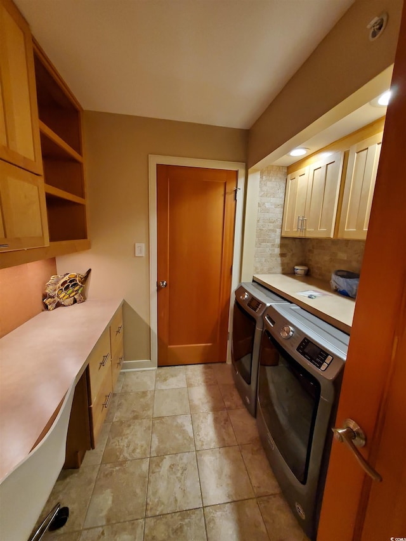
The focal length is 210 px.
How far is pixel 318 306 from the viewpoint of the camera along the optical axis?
4.33ft

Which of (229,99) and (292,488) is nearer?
(292,488)

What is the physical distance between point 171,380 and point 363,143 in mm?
2452

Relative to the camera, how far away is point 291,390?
111 cm

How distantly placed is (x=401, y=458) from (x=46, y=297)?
2.12 metres

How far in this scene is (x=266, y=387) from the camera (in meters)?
1.38

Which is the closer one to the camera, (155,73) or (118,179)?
(155,73)

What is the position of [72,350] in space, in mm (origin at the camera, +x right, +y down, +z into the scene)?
(-718, 440, 1157)

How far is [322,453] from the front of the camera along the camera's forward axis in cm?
90

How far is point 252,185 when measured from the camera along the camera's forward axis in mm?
2051

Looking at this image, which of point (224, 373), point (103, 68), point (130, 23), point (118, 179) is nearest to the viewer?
point (130, 23)

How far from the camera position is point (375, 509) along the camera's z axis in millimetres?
516

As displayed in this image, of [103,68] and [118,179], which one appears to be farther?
[118,179]

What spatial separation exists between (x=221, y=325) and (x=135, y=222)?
1.39m

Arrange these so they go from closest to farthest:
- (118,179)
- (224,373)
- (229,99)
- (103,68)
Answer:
(103,68)
(229,99)
(118,179)
(224,373)

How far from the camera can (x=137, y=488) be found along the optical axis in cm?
120

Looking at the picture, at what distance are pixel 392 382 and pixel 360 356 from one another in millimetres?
96

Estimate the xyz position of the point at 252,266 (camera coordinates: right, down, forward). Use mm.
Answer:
(514, -40, 2195)

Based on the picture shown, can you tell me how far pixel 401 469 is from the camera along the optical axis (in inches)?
17.7

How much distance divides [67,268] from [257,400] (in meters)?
1.97

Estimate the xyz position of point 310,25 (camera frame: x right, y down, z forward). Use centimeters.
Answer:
(50, -114, 98)

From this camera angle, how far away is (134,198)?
6.31 ft

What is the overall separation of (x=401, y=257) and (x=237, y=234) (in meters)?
1.71
